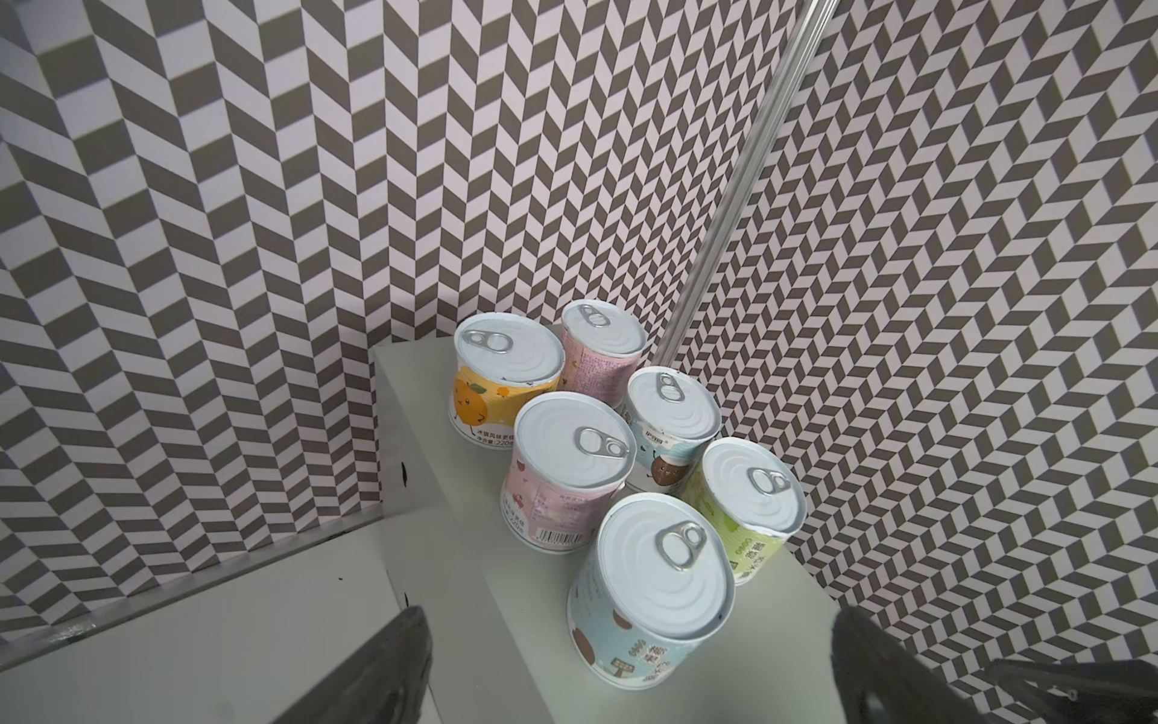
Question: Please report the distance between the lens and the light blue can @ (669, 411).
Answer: 29.4 cm from the camera.

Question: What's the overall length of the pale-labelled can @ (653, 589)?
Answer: It measures roughly 9.5 cm.

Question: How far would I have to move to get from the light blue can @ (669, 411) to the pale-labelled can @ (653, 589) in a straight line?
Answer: Just about 12.7 cm.

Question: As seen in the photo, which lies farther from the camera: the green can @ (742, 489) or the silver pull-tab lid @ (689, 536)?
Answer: That would be the green can.

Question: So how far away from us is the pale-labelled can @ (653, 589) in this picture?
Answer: Close to 19.4 cm.

